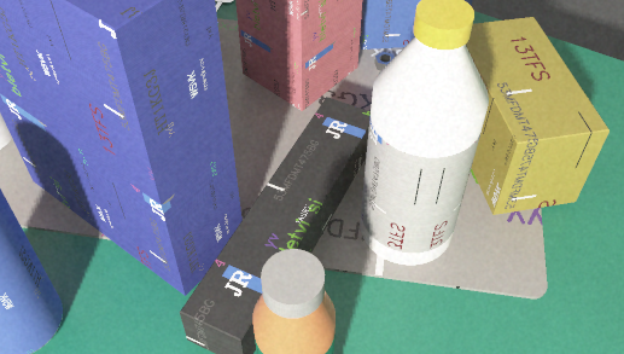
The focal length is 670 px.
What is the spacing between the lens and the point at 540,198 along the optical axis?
0.489 m

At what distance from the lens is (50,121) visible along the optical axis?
404mm

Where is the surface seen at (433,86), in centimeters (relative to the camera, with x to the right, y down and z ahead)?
(6.5, -4.8, 35.7)

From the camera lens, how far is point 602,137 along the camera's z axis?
44.7 cm

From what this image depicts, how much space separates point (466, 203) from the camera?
50.2 centimetres

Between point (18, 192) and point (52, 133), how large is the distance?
11.6 centimetres

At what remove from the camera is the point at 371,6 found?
1.891ft

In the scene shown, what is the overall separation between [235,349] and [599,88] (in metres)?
0.391

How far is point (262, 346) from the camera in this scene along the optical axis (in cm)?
34.2

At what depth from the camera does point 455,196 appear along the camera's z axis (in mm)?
421

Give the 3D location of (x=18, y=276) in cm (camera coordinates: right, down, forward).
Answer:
(-16.2, 5.5, 37.9)

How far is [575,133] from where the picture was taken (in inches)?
17.31

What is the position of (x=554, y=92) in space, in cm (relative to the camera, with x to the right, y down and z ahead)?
(16.8, -5.9, 46.5)

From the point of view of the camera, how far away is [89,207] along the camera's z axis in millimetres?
462
